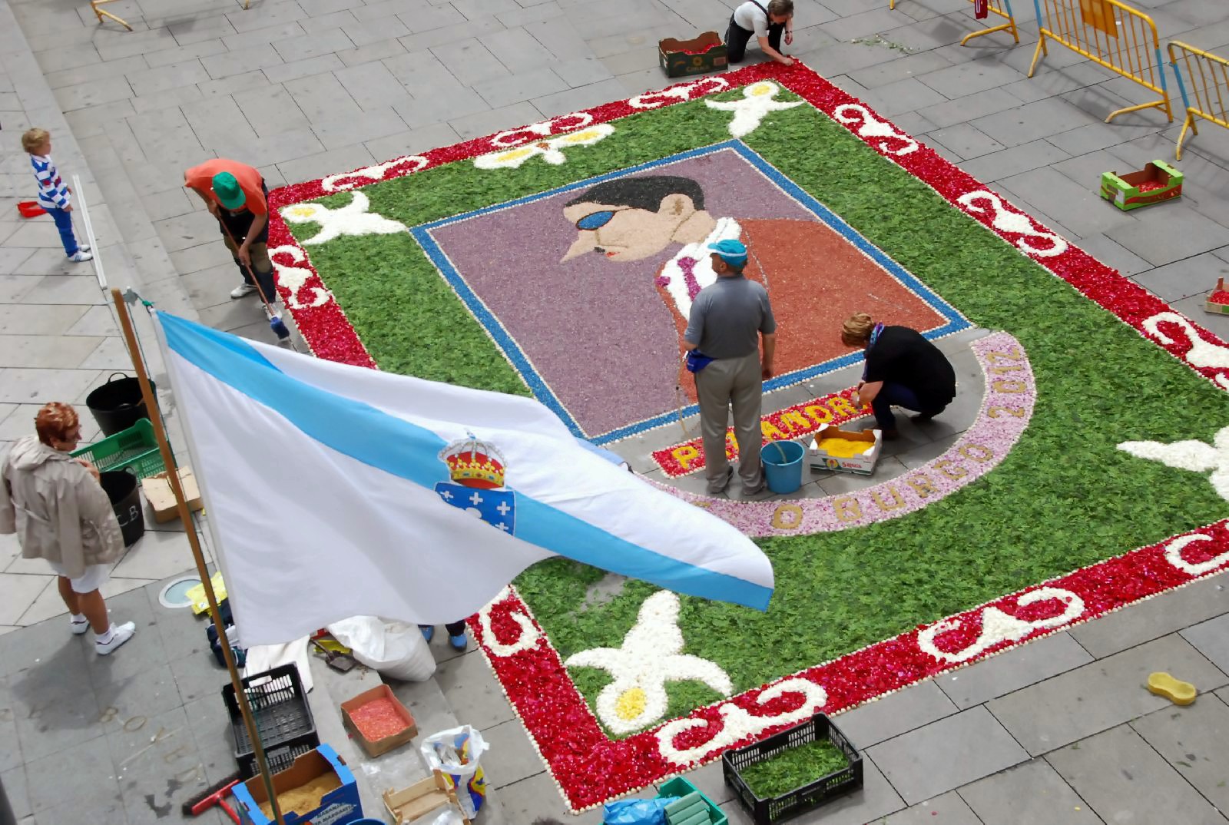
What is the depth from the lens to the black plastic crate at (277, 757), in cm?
734.4
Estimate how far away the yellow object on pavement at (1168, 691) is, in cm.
806.2
